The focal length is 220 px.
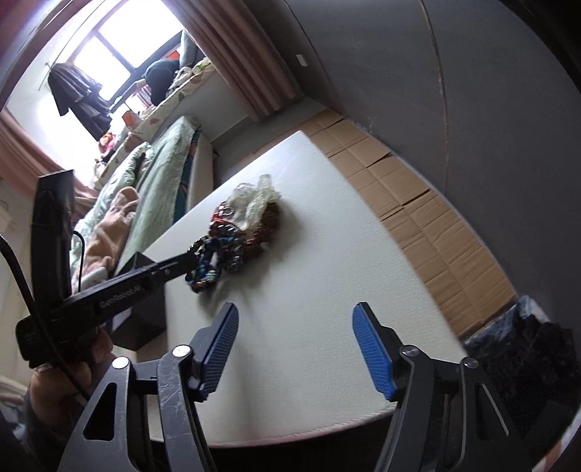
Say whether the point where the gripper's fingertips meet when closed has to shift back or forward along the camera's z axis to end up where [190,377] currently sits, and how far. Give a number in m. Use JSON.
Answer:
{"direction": "back", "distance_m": 0.063}

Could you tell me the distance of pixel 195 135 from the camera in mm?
1229

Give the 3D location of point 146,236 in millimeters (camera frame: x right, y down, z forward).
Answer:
(-384, -35, 496)

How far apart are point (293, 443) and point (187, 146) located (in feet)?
4.29

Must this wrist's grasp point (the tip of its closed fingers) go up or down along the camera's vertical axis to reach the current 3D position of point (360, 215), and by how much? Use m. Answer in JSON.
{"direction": "up", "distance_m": 0.067}

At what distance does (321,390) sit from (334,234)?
0.13 m

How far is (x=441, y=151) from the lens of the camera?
0.47 m

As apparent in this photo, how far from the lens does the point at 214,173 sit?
1.43 meters

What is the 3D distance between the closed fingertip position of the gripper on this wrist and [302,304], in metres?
0.05

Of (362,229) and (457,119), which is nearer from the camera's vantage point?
(362,229)

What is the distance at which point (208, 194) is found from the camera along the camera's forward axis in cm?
101.6

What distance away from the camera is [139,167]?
810 millimetres

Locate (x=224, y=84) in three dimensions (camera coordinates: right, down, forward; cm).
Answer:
(-50.4, -120.9, 124.7)

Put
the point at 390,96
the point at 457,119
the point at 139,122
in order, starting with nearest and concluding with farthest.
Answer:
the point at 457,119, the point at 390,96, the point at 139,122

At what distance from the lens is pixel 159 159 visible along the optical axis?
2.642ft

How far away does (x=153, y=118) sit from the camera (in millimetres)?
1240

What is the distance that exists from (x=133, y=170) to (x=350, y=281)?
1.05 meters

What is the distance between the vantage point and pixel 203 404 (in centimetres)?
16.9

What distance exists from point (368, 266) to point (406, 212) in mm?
575

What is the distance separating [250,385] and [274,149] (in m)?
0.32

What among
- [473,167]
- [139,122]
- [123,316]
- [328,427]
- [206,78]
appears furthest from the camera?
[139,122]

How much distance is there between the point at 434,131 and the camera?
445mm

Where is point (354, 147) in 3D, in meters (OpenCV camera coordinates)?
(0.270, -0.450, 0.892)

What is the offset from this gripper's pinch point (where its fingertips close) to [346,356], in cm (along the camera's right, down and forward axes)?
(3.5, 3.7, 1.0)

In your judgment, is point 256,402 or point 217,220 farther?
point 217,220

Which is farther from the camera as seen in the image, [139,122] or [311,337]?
[139,122]

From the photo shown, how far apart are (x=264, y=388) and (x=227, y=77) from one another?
161.0 centimetres
